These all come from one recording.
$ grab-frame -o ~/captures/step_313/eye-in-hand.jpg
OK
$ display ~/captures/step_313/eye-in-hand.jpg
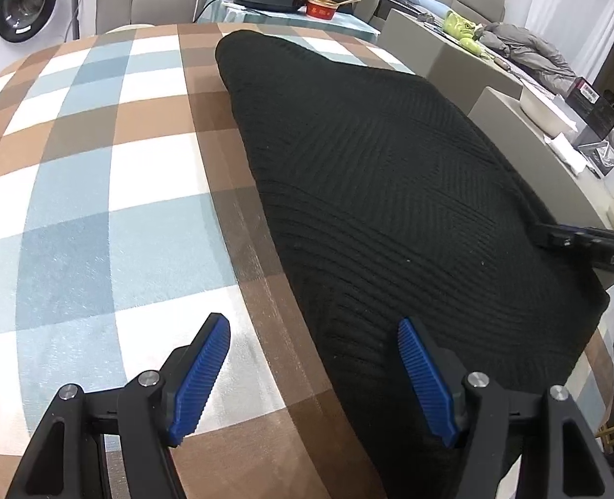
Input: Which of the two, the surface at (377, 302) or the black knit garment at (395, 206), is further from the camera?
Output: black knit garment at (395, 206)
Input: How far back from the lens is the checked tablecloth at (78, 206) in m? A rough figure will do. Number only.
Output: 0.17
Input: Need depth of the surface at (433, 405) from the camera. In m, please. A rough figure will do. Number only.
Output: 0.08
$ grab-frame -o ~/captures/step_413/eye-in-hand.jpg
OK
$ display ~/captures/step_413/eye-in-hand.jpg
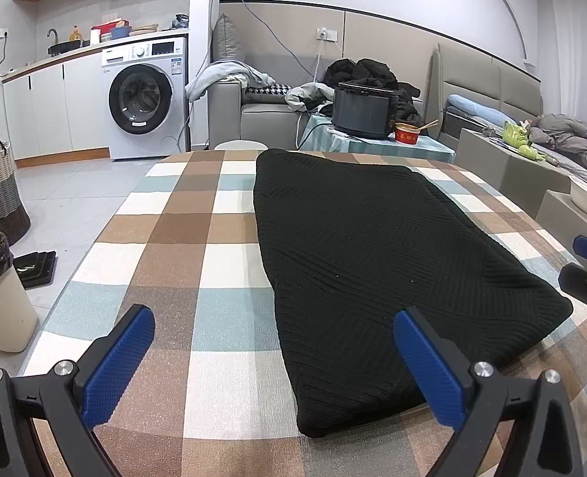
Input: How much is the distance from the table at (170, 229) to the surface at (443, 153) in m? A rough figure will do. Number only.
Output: 1.36
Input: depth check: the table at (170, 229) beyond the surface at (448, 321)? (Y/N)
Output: Y
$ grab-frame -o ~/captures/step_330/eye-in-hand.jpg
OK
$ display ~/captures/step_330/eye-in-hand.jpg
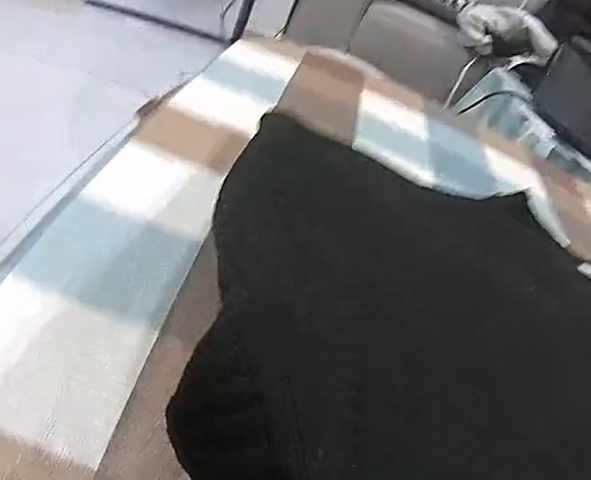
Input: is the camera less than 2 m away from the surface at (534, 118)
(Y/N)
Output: Y
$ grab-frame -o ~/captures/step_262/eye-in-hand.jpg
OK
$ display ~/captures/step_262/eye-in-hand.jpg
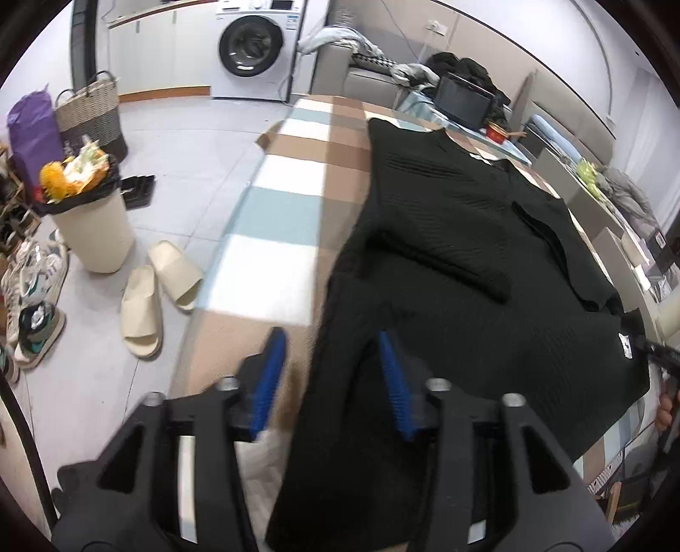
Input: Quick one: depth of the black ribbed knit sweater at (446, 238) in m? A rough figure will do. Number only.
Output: 0.23
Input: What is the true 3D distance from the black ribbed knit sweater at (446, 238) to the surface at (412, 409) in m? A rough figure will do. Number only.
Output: 0.19
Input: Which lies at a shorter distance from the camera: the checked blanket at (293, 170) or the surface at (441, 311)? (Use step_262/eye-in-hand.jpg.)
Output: surface at (441, 311)
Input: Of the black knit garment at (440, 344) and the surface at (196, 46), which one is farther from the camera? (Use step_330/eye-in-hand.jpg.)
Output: surface at (196, 46)
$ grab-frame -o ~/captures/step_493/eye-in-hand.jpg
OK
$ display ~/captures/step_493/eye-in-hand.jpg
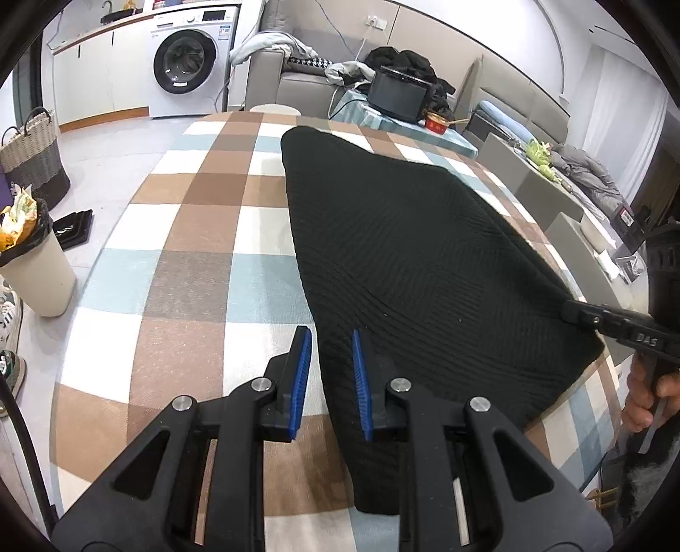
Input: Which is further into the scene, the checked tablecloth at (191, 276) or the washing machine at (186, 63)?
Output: washing machine
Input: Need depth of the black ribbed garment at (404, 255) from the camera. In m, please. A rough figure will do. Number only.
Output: 0.22
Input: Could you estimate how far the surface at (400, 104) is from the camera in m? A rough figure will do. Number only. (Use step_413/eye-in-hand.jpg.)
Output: 1.52
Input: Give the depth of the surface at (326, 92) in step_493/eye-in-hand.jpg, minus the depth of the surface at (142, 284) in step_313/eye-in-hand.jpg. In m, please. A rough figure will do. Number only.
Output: 1.35
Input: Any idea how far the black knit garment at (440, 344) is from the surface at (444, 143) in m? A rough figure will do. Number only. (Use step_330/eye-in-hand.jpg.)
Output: 0.34
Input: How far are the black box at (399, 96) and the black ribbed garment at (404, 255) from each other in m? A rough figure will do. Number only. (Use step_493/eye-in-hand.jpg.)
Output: 1.15
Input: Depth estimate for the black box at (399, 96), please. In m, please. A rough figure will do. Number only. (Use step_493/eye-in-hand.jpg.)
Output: 1.01
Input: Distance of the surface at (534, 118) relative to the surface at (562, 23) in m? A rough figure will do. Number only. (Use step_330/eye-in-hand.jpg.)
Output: 1.33
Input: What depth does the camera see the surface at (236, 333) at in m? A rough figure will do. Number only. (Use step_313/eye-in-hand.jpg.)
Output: 0.15
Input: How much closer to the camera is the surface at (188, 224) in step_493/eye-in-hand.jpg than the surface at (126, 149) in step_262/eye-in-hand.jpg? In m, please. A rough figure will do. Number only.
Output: 0.90
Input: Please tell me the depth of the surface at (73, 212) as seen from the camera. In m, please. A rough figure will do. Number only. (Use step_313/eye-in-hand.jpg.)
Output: 0.16
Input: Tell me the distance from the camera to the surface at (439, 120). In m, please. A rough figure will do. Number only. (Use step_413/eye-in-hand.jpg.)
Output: 2.86
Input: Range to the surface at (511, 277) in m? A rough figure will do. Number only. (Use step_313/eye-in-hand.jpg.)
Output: 0.18
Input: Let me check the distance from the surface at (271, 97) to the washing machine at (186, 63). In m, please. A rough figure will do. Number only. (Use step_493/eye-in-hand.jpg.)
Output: 0.83
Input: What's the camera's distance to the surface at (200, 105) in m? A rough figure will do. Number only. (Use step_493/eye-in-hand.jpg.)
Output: 1.64
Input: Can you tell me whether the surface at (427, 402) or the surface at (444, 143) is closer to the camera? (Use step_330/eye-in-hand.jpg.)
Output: surface at (427, 402)
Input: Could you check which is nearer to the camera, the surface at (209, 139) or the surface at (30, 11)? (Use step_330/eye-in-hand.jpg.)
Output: surface at (209, 139)
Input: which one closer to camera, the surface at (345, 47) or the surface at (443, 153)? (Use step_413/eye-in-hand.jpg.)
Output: surface at (443, 153)
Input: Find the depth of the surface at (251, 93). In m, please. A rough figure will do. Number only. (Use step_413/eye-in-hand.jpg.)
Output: 1.87
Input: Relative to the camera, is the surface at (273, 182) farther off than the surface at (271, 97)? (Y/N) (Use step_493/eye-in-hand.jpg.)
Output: N
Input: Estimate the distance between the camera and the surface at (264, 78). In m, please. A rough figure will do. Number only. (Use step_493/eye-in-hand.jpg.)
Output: 1.38
